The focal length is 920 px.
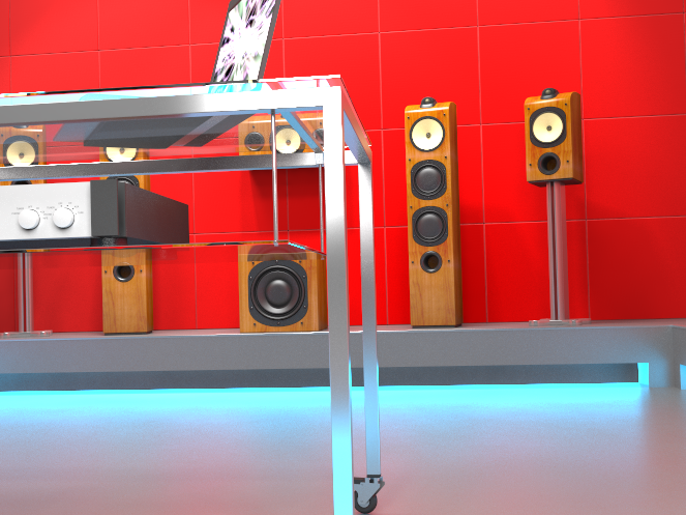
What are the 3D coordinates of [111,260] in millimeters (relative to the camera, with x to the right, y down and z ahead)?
(-390, 5, 1535)

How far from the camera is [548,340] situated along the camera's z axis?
150 inches

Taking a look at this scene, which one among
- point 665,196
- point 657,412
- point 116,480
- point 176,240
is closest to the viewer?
point 176,240

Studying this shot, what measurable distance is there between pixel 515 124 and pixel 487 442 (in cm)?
251

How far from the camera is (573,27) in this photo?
4.64 metres

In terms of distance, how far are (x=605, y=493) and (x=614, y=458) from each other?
400mm

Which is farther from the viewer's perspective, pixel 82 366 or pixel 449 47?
pixel 449 47

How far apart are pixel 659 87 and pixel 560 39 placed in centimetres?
54

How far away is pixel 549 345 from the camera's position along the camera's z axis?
3.81 m

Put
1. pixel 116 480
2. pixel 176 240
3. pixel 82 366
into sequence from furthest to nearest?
pixel 82 366 → pixel 116 480 → pixel 176 240

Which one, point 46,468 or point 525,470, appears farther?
point 46,468

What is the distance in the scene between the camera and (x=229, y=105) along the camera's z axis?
1200 mm

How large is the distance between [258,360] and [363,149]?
2.50 metres

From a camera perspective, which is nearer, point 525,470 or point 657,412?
point 525,470

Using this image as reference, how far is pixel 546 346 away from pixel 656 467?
175cm

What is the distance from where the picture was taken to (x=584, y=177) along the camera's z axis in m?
4.60

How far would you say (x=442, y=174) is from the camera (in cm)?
414

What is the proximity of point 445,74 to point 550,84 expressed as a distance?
1.73 ft

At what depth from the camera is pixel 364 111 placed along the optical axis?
473 centimetres

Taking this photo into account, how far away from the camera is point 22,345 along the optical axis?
159 inches

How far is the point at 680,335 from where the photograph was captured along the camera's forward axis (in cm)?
365

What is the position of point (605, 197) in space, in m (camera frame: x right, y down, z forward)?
(1.30, -0.30, 4.59)

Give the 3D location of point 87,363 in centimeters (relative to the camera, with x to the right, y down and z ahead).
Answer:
(-113, 47, 402)
